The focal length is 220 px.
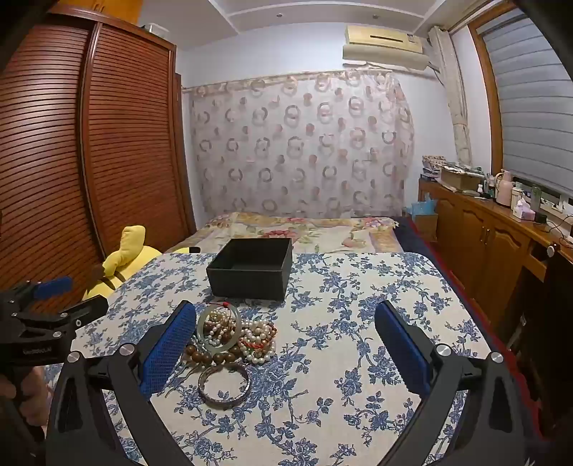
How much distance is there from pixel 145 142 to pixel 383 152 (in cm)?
200.8

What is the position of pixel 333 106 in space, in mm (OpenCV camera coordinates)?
(472, -1317, 1819)

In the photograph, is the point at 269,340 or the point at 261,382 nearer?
the point at 261,382

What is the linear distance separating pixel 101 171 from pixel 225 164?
1.585 metres

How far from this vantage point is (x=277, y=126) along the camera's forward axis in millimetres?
1981

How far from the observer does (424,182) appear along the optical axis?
6.033ft

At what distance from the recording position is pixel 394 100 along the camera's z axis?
5.456ft

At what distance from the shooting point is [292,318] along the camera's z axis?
0.310 m

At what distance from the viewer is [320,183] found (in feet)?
7.039

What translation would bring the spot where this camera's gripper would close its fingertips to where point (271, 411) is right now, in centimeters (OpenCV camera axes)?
(-1.5, 13.7, 4.8)

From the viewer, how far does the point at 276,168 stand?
7.048ft

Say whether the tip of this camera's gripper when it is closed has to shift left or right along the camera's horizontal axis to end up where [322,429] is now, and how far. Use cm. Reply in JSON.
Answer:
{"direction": "right", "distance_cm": 3.5}

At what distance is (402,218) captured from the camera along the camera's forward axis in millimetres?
1465

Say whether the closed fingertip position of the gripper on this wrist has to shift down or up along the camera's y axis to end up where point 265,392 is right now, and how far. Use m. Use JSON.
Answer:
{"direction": "down", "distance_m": 0.128}

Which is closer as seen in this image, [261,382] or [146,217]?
[261,382]

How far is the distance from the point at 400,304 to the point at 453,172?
1.655 m

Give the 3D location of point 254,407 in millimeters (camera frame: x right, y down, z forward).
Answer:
(-32, 173, 182)

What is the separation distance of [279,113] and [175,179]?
4.100 feet

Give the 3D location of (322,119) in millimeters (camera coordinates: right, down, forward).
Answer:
(358, -1187, 1898)

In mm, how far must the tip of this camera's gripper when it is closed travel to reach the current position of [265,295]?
230

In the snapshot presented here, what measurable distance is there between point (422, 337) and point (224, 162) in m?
2.397

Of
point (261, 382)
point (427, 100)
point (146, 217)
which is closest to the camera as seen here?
point (261, 382)

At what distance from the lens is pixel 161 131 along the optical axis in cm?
109.1

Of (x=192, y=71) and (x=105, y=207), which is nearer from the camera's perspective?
(x=105, y=207)

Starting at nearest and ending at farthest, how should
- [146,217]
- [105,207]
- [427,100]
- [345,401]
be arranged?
[345,401]
[105,207]
[146,217]
[427,100]

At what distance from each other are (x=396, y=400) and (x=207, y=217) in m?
2.564

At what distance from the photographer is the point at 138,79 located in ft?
2.513
